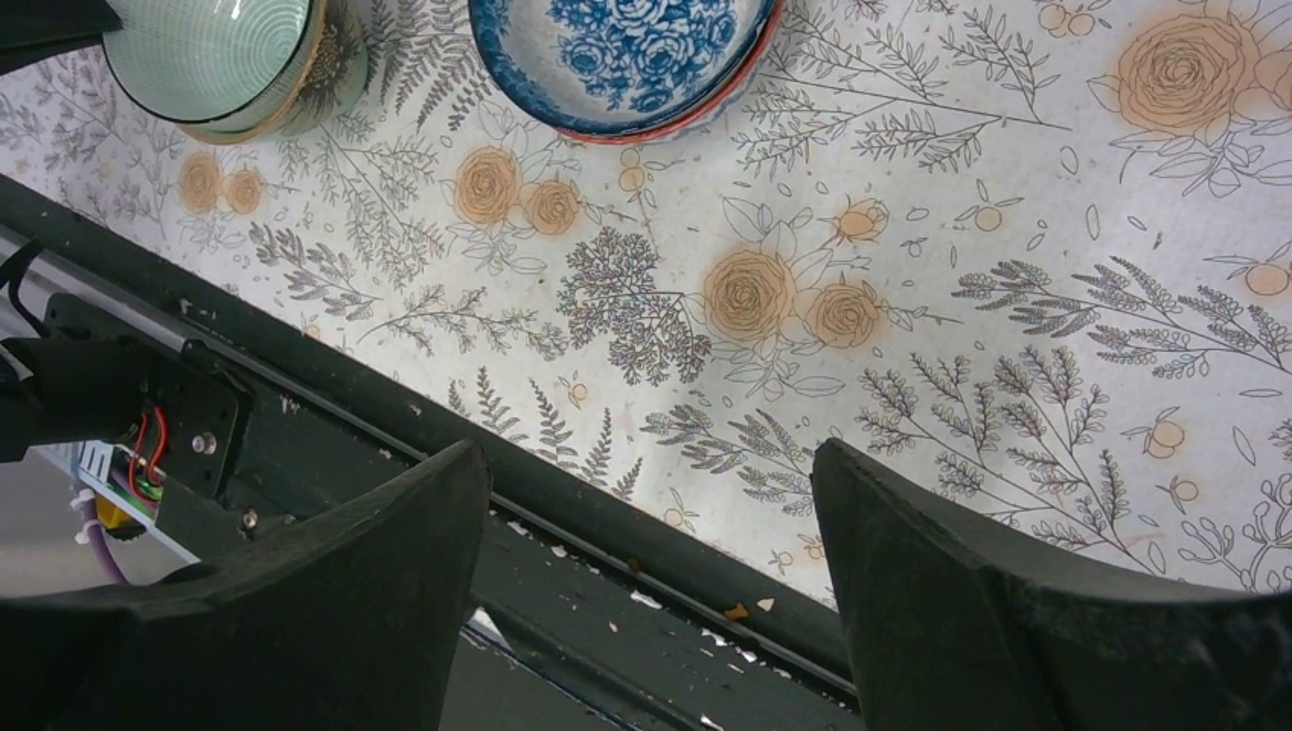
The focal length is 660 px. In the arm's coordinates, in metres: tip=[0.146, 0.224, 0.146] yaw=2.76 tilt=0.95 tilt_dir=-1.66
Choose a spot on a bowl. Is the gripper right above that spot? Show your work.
Bowl: at (203, 54)
Going straight down, the gripper lands at: (777, 420)
Gap right in the image: about -0.286 m
Gap up in the image: about 0.189 m
Image right, in the arm's axes = (cos(yaw), sin(yaw)) = (cos(2.76), sin(2.76)) = (-0.928, 0.372)
Image up, in the arm's axes = (-sin(yaw), cos(yaw)) = (-0.372, -0.928)
Move = gap right * image right + gap up * image up = -0.286 * (-0.928, 0.372) + 0.189 * (-0.372, -0.928) = (0.195, -0.282) m
Target = tip + move = (0.146, 0.224) + (0.195, -0.282) = (0.341, -0.058) m
Length of the move = sqrt(0.195^2 + (-0.282)^2) = 0.343 m
Lined up (within 0.02 m)? 0.343 >= 0.02, so no
